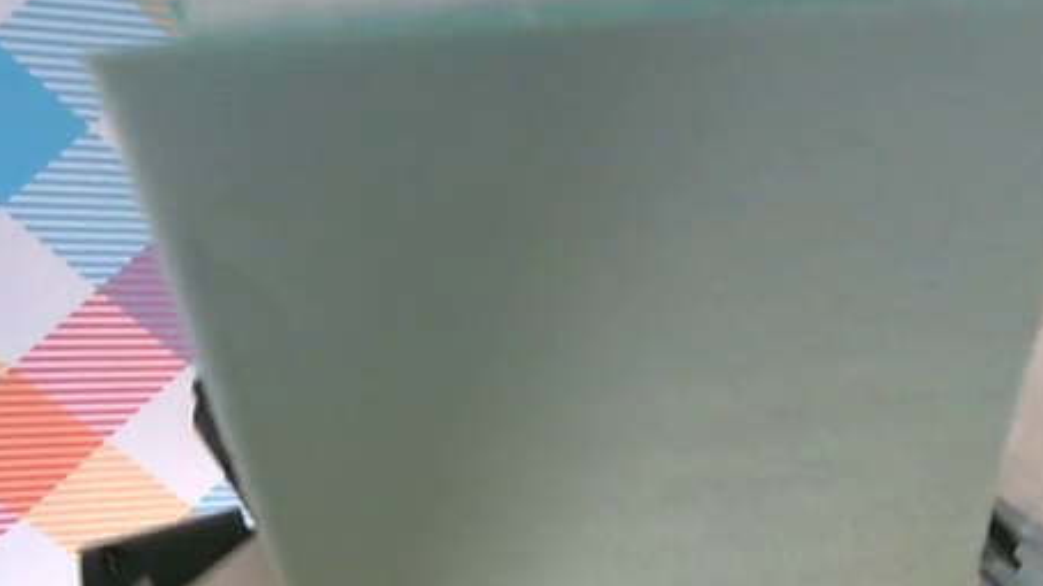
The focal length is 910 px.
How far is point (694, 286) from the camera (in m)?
0.047
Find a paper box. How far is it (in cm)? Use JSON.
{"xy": [635, 410], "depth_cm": 4.9}
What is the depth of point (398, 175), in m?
0.042
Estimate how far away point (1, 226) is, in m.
0.663
